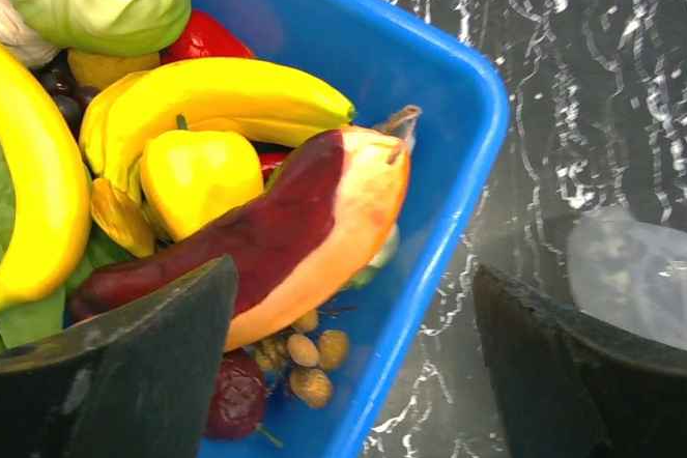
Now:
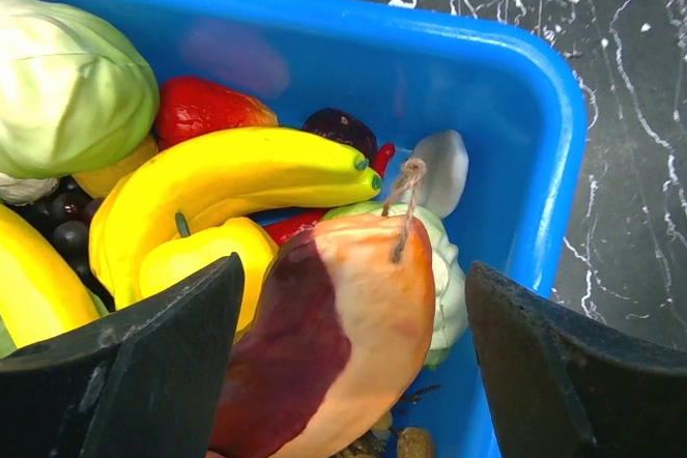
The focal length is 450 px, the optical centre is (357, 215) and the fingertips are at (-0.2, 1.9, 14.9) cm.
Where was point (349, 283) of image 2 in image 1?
[354, 172]
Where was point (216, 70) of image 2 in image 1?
[228, 16]
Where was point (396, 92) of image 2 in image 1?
[365, 82]
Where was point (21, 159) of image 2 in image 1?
[78, 19]
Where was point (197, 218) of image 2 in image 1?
[193, 125]
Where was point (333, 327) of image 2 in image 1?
[326, 206]
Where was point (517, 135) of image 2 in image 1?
[454, 136]
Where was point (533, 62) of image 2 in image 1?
[485, 81]
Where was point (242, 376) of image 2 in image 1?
[239, 235]
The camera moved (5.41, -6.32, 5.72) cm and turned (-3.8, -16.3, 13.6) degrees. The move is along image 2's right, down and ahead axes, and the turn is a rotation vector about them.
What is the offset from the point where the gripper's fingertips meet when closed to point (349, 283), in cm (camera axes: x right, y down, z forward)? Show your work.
Same point in image 1: (354, 172)
Lens distortion: small
Without the rotation = (354, 172) rotated by (3.8, 16.3, -13.6) degrees = (470, 126)
Shift in y = 126 - 283 = -157 px
Pixels from centre = 126 - 215 = -89 px
Depth = (focal length × move down - pixels from centre × move ahead) / shift = (450 × (-6.32) - (-89) × 5.72) / (-157) = (-2844 - (-509.08)) / (-157) = -2334.92 / (-157) = 14.9 cm
Right of the camera = (x - centre x) × depth / focal length = (349 - 357) × 14.9 / 450 = -0.3 cm
Down from the camera = (y - centre y) × depth / focal length = (283 - 215) × 14.9 / 450 = 2.3 cm
From the fingertips = (right, down, depth) - fingertips = (-0.3, 2.3, 14.9) - (-0.2, 1.9, 14.9) = (-0.1, 0.4, 0.0) cm
If I closed now, would that point be between the fingertips? yes
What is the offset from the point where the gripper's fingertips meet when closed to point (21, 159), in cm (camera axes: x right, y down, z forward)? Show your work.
Same point in image 1: (78, 19)
Lens distortion: small
Without the rotation = (78, 19) rotated by (3.8, 16.3, -13.6) degrees = (191, 61)
Shift in x = 191 - 21 = 170 px
Pixels from centre = 191 - 357 = -166 px
Depth = (focal length × move right - pixels from centre × move ahead) / shift = (450 × 5.41 - (-166) × 5.72) / 170 = (2434.5 - (-949.52)) / 170 = 3384.02 / 170 = 19.9 cm
Right of the camera ≈ -15.1 cm
Down from the camera ≈ -2.5 cm
From the fingertips = (right, down, depth) - fingertips = (-15.1, -2.5, 19.9) - (-0.2, 1.9, 14.9) = (-14.9, -4.4, 5.0) cm
If I closed now, would that point be between the fingertips? no
